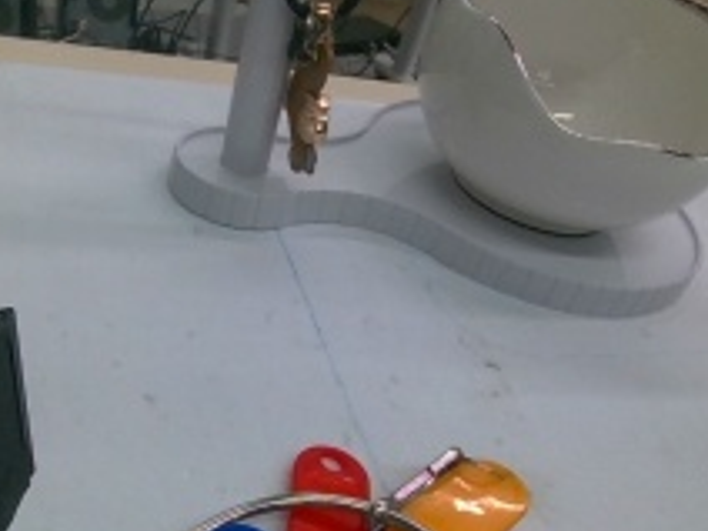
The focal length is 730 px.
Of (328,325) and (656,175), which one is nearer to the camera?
(328,325)

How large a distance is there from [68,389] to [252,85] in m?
0.135

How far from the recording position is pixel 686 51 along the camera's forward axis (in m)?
0.337

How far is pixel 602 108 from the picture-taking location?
1.193 feet

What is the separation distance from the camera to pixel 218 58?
1849mm

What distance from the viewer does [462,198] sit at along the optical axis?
0.328 m

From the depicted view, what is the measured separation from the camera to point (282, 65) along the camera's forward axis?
0.273 m

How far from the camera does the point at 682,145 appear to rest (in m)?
0.326

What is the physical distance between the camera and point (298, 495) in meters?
0.183

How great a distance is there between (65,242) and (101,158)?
0.061 metres

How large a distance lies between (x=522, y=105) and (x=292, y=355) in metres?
0.125

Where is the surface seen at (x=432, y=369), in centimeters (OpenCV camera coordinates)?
(2.7, 3.6, 25.2)

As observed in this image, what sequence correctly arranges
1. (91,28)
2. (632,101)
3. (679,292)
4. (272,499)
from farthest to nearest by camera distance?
(91,28) > (632,101) > (679,292) > (272,499)

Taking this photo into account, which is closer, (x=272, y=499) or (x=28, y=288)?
(x=272, y=499)

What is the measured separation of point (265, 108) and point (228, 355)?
10.3 centimetres

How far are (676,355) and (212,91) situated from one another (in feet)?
0.834

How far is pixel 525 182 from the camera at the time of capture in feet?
0.951

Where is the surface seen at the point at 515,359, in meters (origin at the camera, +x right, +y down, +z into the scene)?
(0.059, 0.035, 0.270)

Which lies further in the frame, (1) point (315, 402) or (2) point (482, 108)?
(2) point (482, 108)

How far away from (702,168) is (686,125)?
2.14 inches

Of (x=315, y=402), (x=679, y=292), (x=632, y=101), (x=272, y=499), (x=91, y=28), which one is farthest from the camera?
(x=91, y=28)

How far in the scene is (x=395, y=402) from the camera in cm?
23.4

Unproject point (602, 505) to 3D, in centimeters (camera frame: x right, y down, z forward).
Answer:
(7.5, 7.3, 22.2)
